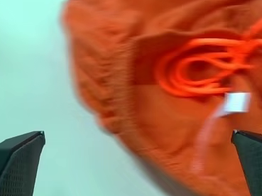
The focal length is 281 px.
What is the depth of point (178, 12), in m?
0.240
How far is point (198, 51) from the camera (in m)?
0.197
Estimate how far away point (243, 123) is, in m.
0.183
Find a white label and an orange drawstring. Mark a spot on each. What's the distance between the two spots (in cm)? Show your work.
White label: pixel (235, 102), depth ≈ 18.2 cm
Orange drawstring: pixel (221, 60), depth ≈ 19.6 cm
Gap across the image ≈ 3.0 cm
Depth gap = 19.6 − 18.2 = 1.4 cm
Distance = √(gap across the image² + depth gap²) = √(3.0² + 1.4²) = 3.3 cm
